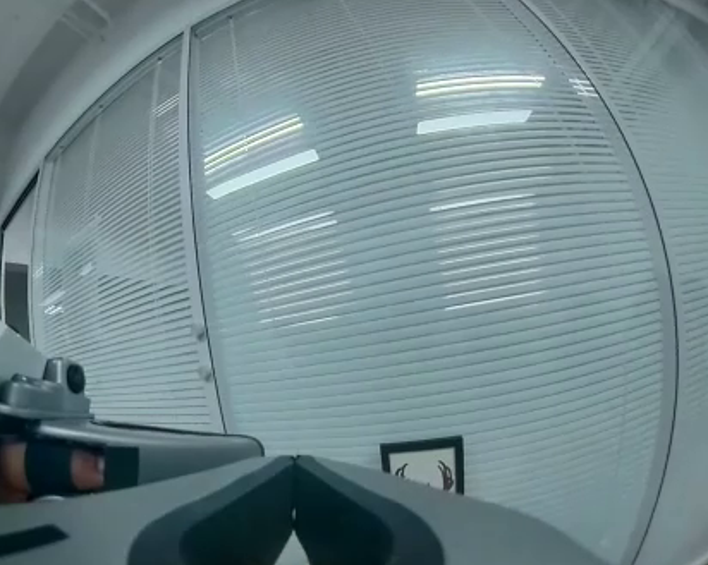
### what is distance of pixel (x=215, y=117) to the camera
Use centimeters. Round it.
Estimated at 62 centimeters.

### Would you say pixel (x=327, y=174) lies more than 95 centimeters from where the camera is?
No

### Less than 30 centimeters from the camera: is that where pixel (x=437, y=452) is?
No

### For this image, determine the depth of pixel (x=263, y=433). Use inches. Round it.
19 inches from the camera.

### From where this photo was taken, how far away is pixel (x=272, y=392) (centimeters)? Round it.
Maybe 49 centimeters.

